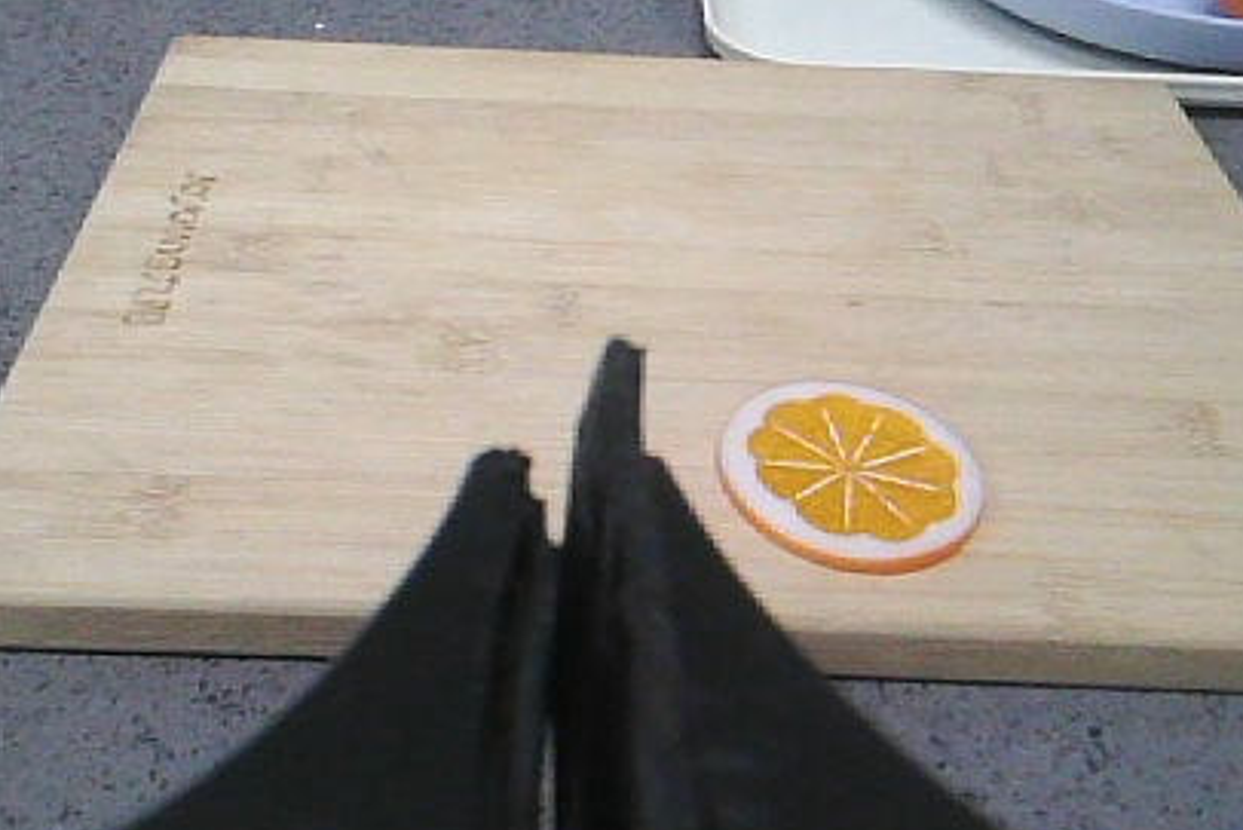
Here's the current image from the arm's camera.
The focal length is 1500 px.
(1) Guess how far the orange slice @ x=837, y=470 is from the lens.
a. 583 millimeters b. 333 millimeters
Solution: b. 333 millimeters
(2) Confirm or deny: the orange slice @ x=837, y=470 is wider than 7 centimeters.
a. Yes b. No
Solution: b. No
